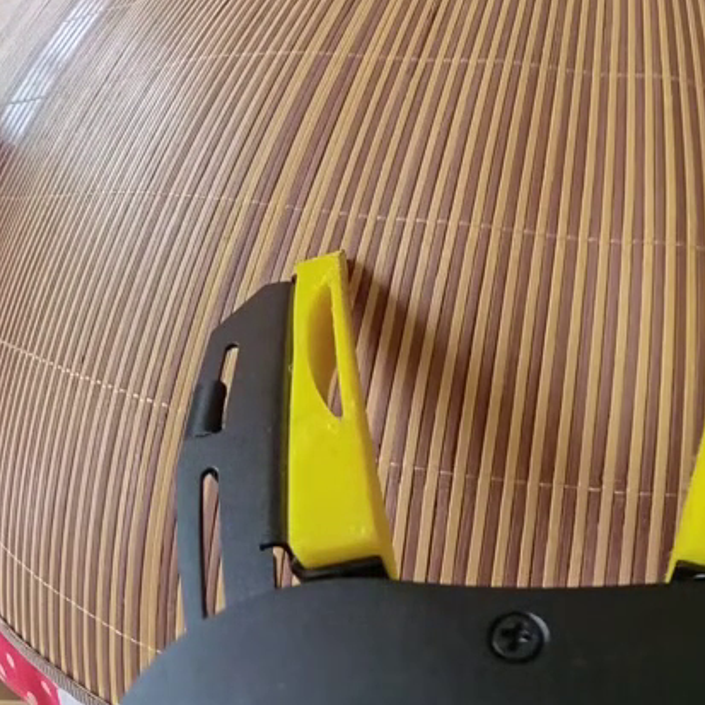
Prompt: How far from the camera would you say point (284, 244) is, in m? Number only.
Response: 0.224

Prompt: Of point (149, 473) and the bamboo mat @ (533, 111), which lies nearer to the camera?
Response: bamboo mat @ (533, 111)

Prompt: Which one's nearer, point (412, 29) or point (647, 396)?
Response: point (647, 396)

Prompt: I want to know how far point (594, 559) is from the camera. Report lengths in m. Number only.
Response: 0.147

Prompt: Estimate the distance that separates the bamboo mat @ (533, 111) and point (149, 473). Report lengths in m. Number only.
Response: 0.250

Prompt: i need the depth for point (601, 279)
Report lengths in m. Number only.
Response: 0.167

